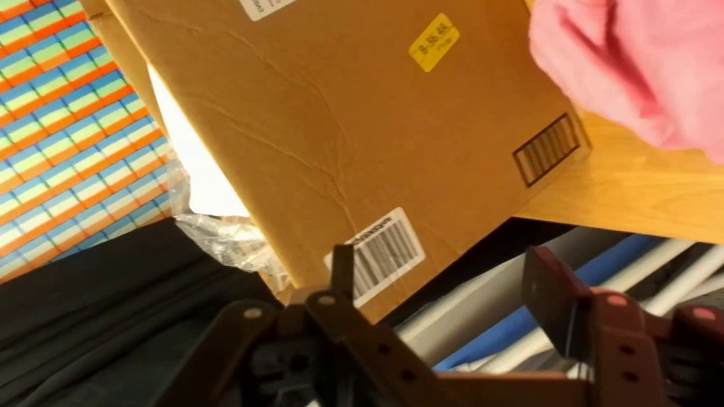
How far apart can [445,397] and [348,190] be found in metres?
0.270

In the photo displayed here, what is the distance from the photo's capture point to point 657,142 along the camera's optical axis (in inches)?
13.08

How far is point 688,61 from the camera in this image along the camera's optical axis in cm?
28.3

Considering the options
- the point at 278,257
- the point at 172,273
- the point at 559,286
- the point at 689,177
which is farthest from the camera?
the point at 172,273

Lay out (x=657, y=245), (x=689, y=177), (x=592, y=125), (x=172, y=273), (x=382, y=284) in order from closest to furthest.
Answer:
(x=382, y=284)
(x=689, y=177)
(x=592, y=125)
(x=172, y=273)
(x=657, y=245)

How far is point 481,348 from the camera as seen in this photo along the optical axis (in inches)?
36.93

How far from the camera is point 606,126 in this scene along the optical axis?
43.4 centimetres

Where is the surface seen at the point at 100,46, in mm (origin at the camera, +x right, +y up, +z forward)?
(-358, 215, 628)

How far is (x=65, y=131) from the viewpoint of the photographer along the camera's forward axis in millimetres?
626

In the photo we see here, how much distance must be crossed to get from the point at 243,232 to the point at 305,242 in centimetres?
15.5

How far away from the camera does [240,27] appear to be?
1.052ft

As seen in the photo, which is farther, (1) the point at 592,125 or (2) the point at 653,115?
(1) the point at 592,125

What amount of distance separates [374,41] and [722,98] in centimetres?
22.9

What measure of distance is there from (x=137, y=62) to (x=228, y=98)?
0.313 metres

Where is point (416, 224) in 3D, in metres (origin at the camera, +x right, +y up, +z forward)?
(0.044, -0.017, 0.369)

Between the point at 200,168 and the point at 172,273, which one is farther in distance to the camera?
the point at 172,273

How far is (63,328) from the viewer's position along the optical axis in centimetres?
55.5

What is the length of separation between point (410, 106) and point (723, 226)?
285 millimetres

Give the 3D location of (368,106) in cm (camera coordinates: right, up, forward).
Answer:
(0.5, 7.4, 35.4)

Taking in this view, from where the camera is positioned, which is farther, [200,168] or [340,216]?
[200,168]

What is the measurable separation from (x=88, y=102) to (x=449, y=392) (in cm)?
70.0

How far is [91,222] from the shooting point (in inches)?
25.67

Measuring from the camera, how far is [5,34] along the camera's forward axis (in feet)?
1.910
